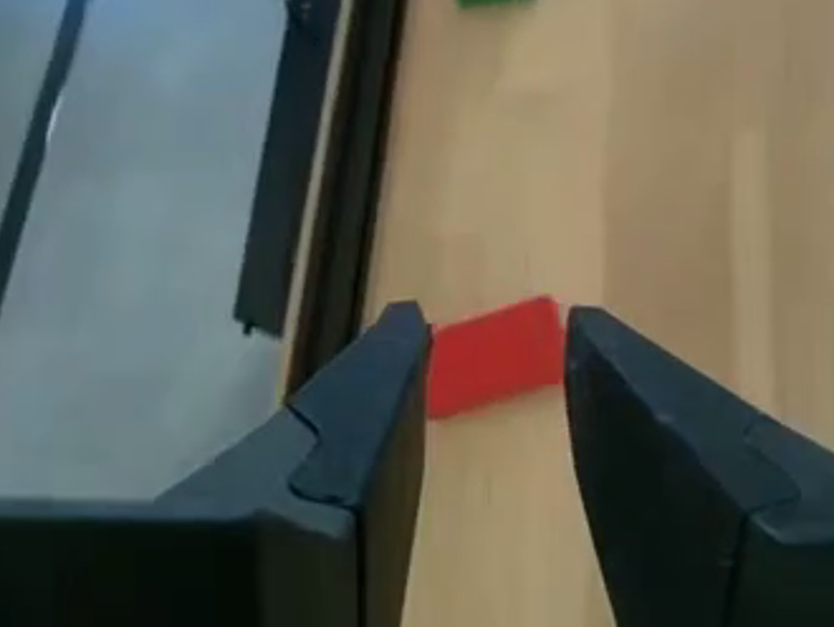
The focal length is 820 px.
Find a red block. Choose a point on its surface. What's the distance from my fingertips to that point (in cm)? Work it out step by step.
Where the fingertips would meet: at (501, 345), depth: about 11.0 cm
Red block: at (494, 357), depth: about 30.6 cm
Ahead = object depth - fingertip depth = 30.6 - 11.0 = 19.6 cm
Right of the fingertips: about 1.6 cm
Down from the fingertips: about 3.9 cm
Straight-line distance = sqrt(ahead^2 + right^2 + down^2) = sqrt(19.6^2 + 1.6^2 + 3.9^2) = 20.0 cm
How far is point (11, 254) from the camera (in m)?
1.650
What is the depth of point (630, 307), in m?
0.308
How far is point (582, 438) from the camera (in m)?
0.095
